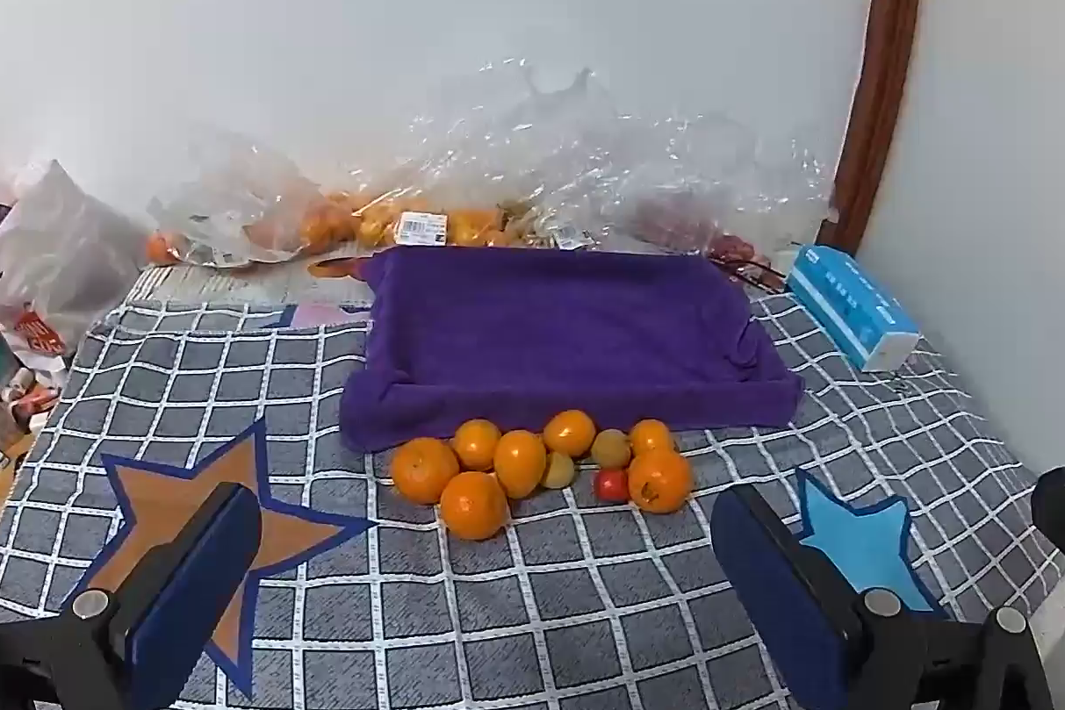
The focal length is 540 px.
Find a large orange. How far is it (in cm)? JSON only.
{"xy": [475, 501], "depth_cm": 29.2}
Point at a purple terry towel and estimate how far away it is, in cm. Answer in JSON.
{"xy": [514, 335], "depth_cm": 46.4}
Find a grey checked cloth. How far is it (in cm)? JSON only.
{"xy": [586, 640], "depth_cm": 24.7}
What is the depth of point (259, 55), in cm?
52.2
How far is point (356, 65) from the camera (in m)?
0.549
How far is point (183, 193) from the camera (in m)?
0.423
